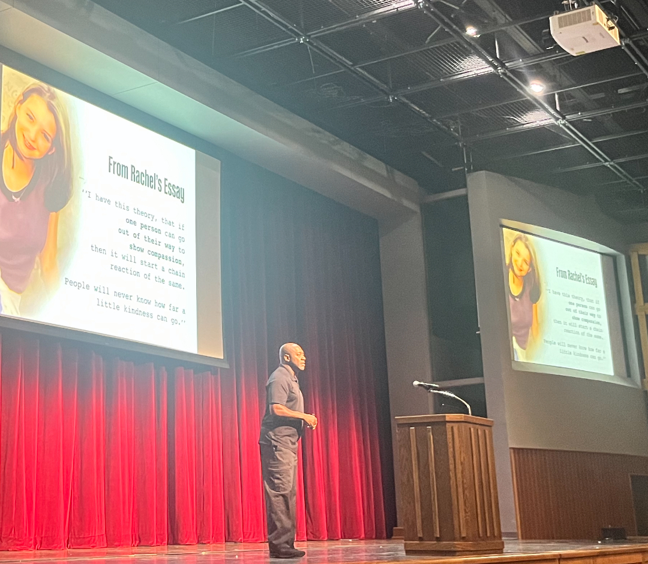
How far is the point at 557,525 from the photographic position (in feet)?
32.6

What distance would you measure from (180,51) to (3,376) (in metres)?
3.06

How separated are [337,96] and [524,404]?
388 centimetres

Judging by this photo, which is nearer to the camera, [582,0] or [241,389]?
[582,0]

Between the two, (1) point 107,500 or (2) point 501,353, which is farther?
(2) point 501,353

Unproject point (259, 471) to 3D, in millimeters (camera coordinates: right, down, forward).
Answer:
(-595, 1754, 8432)

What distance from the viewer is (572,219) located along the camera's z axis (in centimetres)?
1140

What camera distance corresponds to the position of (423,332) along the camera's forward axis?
410 inches

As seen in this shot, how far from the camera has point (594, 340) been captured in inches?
442

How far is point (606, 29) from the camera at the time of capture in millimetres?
6258

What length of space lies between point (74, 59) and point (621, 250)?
7.93m

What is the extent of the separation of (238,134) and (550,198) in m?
4.50

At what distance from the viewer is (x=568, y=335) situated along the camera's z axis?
1082 cm

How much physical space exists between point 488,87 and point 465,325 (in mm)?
3022

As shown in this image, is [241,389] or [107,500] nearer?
[107,500]

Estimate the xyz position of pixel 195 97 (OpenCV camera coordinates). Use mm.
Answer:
(-1082, -1554, 7679)

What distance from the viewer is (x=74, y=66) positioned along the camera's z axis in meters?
6.98

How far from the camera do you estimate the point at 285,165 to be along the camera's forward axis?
9.17 meters

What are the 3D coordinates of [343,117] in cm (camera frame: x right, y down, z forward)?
(20, -167, 923)

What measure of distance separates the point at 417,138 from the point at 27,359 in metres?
5.03

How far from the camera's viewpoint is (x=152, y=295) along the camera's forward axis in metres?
7.20

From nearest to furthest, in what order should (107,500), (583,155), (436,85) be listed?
1. (107,500)
2. (436,85)
3. (583,155)

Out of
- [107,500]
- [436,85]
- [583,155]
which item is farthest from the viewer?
[583,155]
